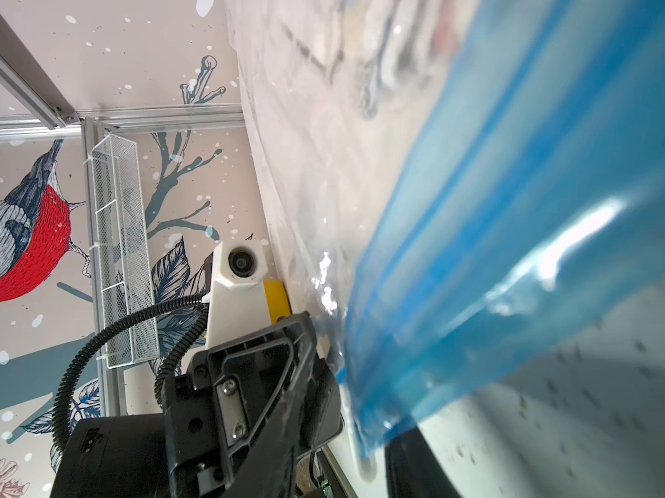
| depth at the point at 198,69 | 64.8 centimetres |
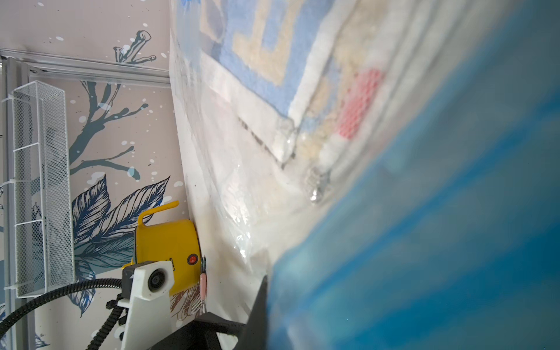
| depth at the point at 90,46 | 53.8 centimetres |
